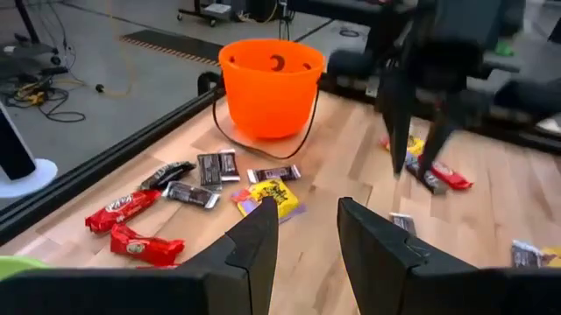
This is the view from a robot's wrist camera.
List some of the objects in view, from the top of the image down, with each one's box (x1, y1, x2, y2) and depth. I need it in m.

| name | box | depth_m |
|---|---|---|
| yellow cable | [103, 0, 136, 97] | 2.731 |
| orange pumpkin bucket | [219, 39, 324, 139] | 0.430 |
| dark brown chocolate bar | [219, 149, 240, 182] | 0.437 |
| dark brown chocolate bar | [197, 154, 222, 191] | 0.441 |
| white round stand | [0, 158, 58, 199] | 1.545 |
| black candy wrapper | [139, 161, 196, 190] | 0.399 |
| dark brown chocolate bar | [247, 164, 302, 184] | 0.447 |
| yellow candy packet | [231, 178, 305, 222] | 0.396 |
| black candy wrapper | [162, 181, 219, 209] | 0.394 |
| red candy wrapper | [85, 190, 161, 234] | 0.353 |
| red candy wrapper | [110, 224, 184, 266] | 0.314 |
| dark brown chocolate bar | [511, 240, 543, 268] | 0.361 |

